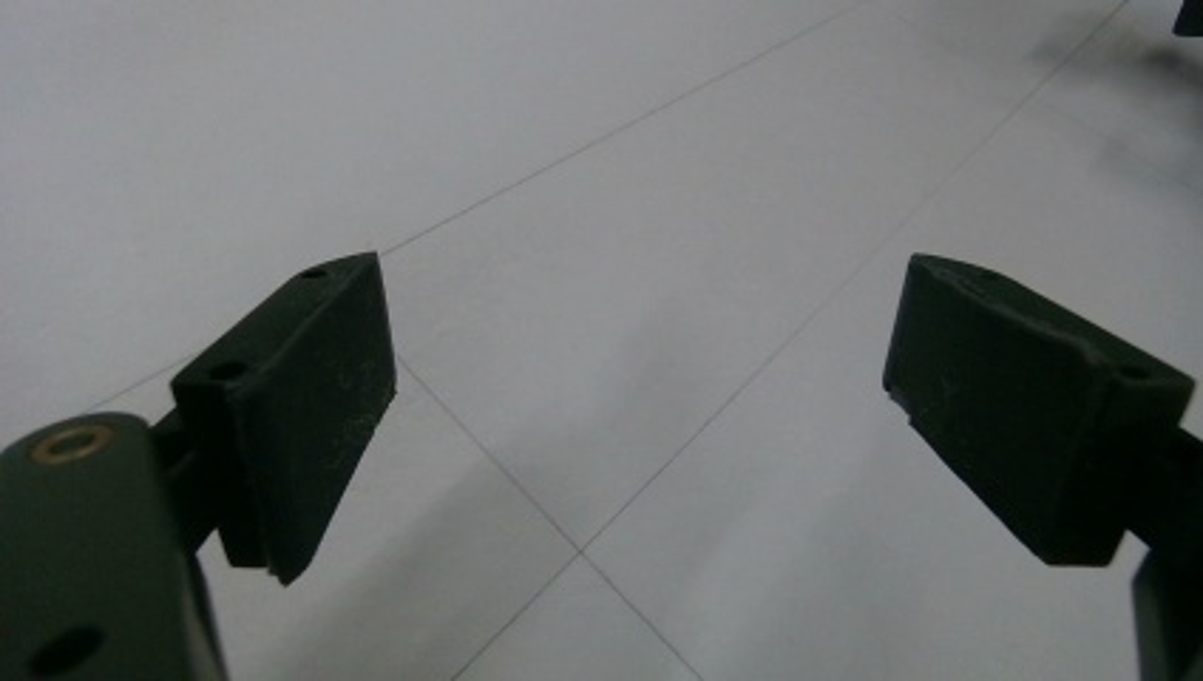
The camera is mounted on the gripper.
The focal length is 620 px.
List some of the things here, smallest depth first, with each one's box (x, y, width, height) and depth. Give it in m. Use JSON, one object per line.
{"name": "black object", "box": [0, 253, 397, 428], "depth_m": 0.062}
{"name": "black object", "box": [885, 255, 318, 426], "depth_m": 0.078}

